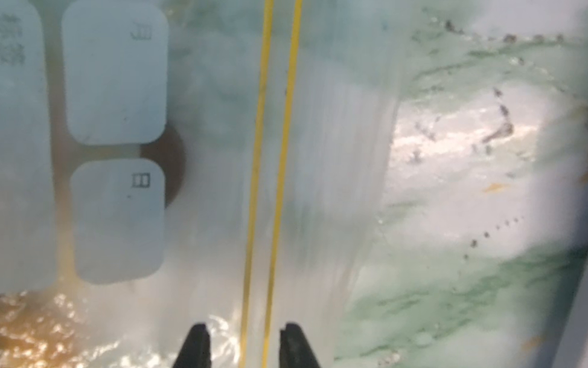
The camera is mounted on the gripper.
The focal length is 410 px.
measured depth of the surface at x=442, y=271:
118 millimetres
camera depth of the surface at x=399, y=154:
100 millimetres
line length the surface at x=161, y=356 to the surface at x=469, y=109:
92 millimetres
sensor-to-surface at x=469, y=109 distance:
95 millimetres
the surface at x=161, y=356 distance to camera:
106 millimetres
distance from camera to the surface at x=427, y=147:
99 millimetres
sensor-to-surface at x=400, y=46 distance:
87 millimetres
